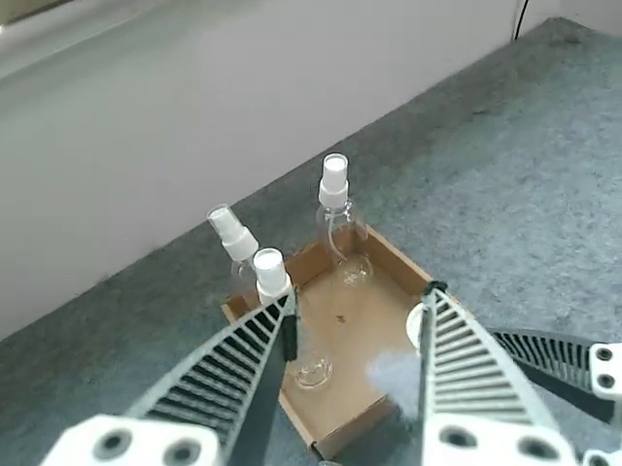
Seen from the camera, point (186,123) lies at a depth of 18.0 inches.
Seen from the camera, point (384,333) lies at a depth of 14.9 inches.
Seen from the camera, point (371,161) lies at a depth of 21.1 inches.
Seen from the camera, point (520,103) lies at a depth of 21.5 inches.
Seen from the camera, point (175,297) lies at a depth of 18.3 inches.
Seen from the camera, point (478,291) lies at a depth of 15.1 inches.
